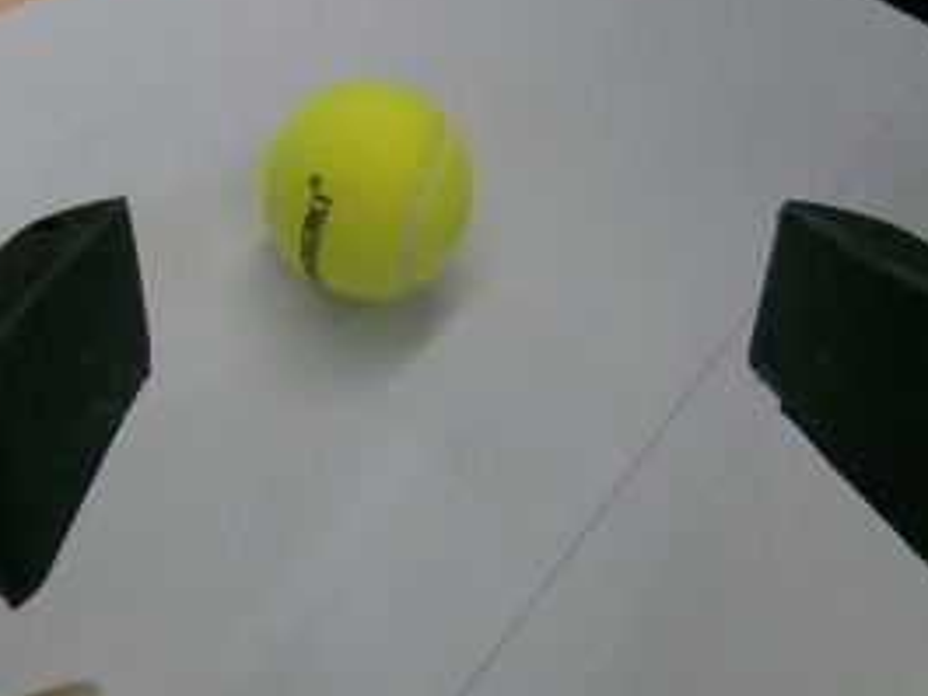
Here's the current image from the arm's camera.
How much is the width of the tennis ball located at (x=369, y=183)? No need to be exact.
6 centimetres
